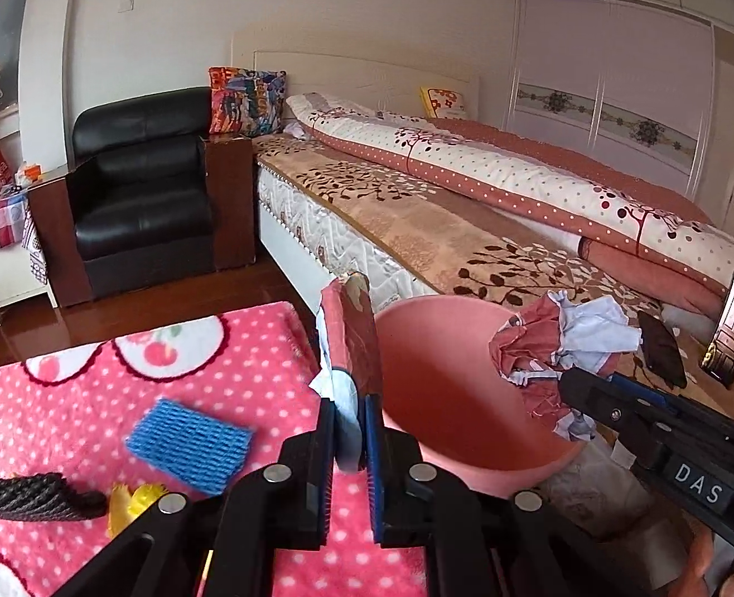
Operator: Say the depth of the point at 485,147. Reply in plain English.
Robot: It's roughly 752 millimeters from the lens.
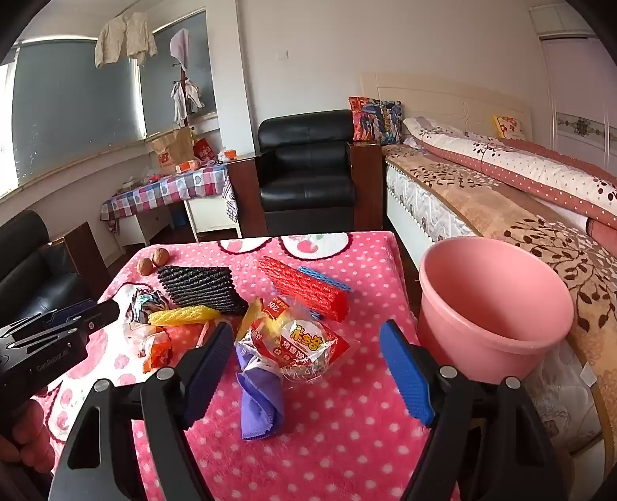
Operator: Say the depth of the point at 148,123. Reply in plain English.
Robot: It's roughly 1882 millimeters from the lens.
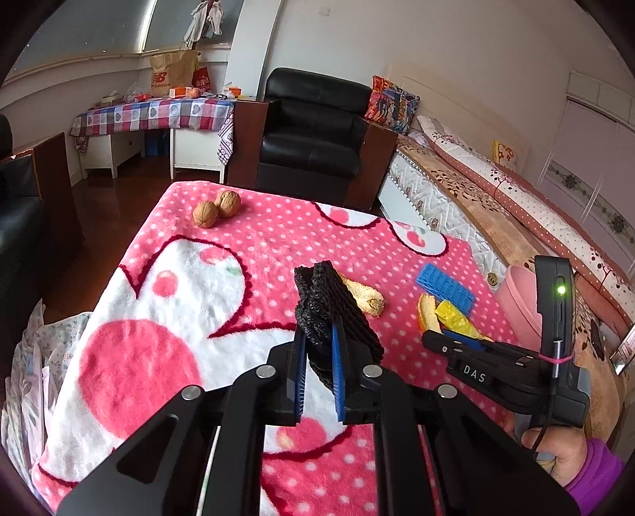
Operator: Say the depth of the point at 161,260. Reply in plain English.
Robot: It's roughly 219 millimeters from the lens.
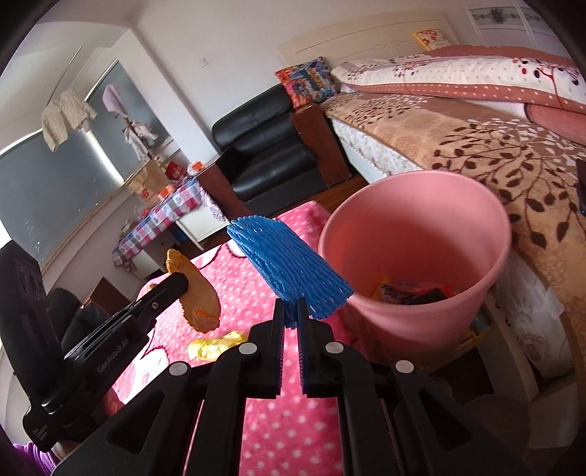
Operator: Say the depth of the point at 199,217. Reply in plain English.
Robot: It's roughly 1613 millimeters from the lens.
